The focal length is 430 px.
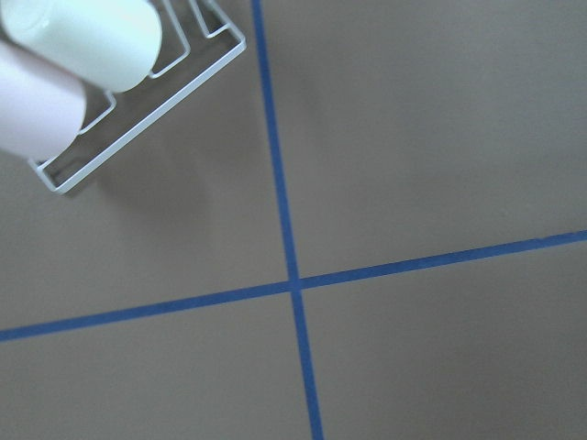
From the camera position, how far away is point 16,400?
0.375 metres

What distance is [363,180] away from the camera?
0.409 meters

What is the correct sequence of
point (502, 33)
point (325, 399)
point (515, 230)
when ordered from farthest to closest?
point (502, 33) → point (515, 230) → point (325, 399)

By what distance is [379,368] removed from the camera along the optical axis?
38.1 cm

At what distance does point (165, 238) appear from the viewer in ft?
1.309

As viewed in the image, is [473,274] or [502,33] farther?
[502,33]

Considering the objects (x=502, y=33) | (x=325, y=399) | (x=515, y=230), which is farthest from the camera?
(x=502, y=33)

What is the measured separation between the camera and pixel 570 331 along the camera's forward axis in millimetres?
387

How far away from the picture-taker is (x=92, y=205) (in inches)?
15.89

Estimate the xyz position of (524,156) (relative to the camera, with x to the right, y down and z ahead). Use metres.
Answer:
(0.224, -0.064, 0.414)

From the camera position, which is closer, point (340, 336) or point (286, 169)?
point (340, 336)

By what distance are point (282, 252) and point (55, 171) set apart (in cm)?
22.9

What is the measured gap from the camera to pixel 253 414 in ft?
1.229

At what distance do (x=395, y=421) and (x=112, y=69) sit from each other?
0.369 m

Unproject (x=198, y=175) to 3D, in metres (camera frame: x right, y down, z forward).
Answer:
(-0.091, -0.045, 0.409)

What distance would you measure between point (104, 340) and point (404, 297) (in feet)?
0.901

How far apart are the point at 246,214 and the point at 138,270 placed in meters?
0.112

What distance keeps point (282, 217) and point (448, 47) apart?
0.244 m

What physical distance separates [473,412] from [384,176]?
0.742ft

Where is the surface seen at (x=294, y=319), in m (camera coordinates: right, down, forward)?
(0.001, 0.088, 0.388)

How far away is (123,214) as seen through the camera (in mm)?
403

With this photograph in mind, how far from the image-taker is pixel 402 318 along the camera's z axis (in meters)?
0.388

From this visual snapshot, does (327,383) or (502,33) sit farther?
(502,33)
